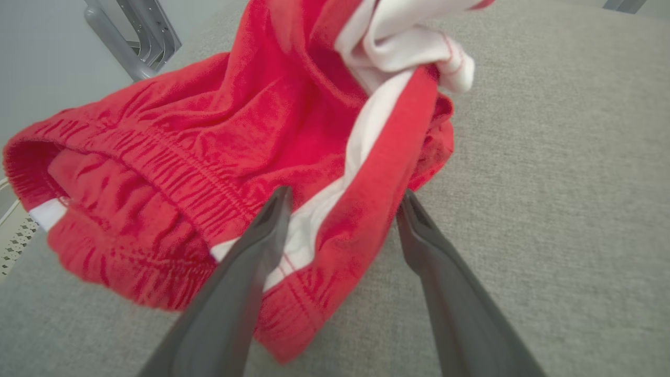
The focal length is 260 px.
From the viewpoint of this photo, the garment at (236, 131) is 4.0 inches away.
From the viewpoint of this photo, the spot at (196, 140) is 3.9 inches away.
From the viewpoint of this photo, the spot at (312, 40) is 3.4 inches away.
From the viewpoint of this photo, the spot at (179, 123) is 4.1 inches away.
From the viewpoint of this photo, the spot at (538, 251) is 4.0 inches away.
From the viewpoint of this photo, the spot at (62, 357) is 3.9 inches away.
